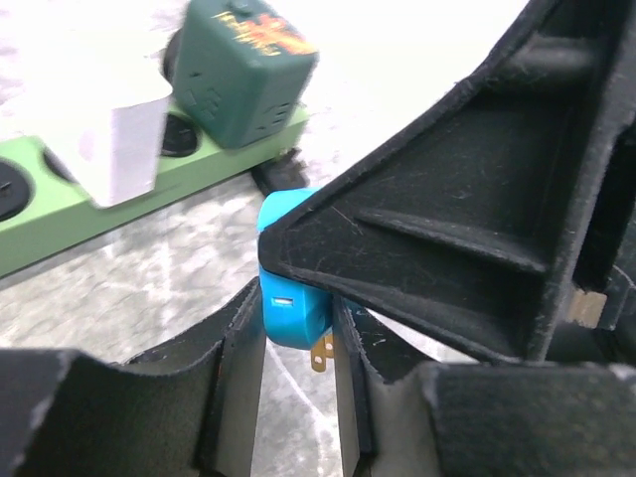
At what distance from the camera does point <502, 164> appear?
8.5 centimetres
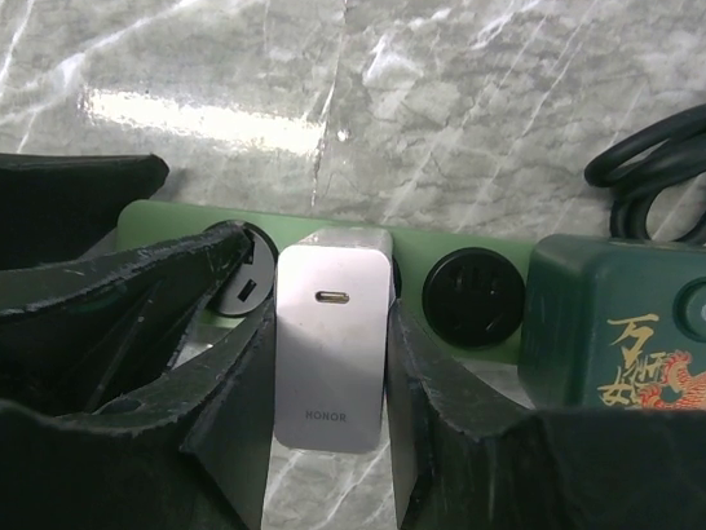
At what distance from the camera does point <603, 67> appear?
21.3 centimetres
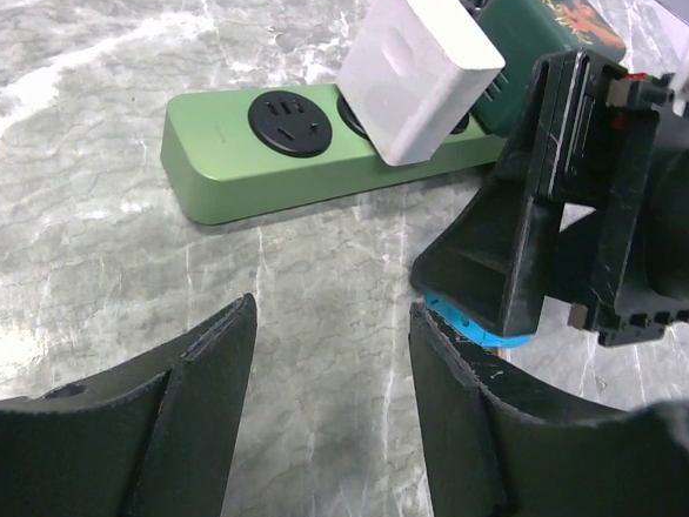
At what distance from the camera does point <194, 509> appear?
9.4 centimetres
